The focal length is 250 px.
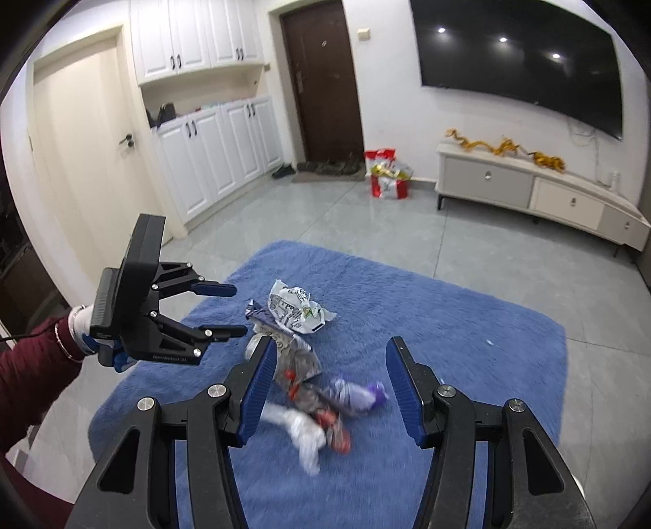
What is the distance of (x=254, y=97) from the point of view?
1.975m

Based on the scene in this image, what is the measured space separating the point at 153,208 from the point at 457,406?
2.202m

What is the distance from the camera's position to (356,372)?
28.0 centimetres

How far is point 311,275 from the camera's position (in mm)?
428

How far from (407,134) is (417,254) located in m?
0.983

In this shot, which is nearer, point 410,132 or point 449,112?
point 449,112

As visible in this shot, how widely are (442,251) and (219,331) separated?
119.2cm

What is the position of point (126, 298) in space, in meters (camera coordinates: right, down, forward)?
(-0.161, 0.016, 0.149)

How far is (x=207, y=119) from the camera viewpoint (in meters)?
1.628

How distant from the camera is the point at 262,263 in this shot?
0.480 metres

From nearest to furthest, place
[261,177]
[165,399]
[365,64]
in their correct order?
[165,399]
[365,64]
[261,177]

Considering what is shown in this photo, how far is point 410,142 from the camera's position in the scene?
61.88 inches

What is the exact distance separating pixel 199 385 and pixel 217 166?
214.5cm

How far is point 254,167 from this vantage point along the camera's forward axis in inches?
90.99

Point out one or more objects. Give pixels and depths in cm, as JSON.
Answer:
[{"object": "rug", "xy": [448, 309], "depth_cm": 32.5}, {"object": "purple wrapper", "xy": [362, 397], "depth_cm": 23.2}]

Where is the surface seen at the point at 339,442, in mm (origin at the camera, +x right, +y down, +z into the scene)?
(8, 154, 199)

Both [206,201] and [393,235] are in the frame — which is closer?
[393,235]

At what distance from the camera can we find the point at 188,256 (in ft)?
5.117
